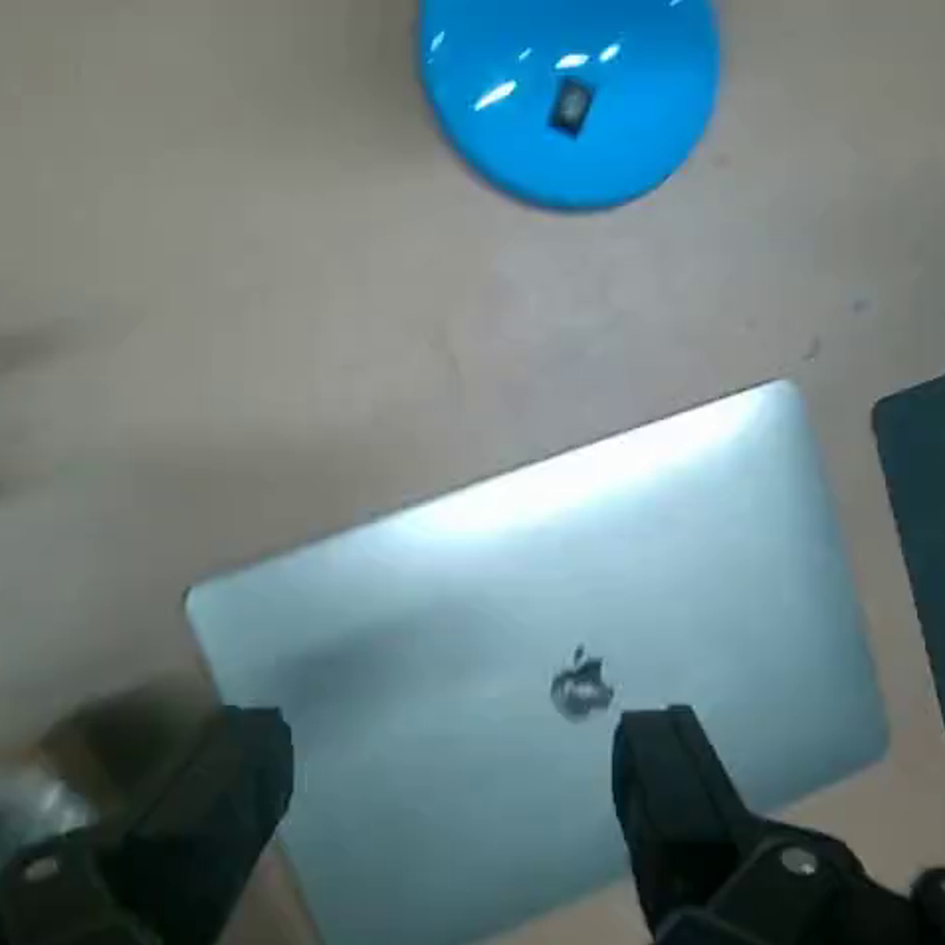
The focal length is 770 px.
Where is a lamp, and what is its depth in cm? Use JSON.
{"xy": [565, 88], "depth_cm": 31.4}
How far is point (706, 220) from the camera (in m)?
0.37
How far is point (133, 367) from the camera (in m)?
0.32
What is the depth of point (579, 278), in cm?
35.9
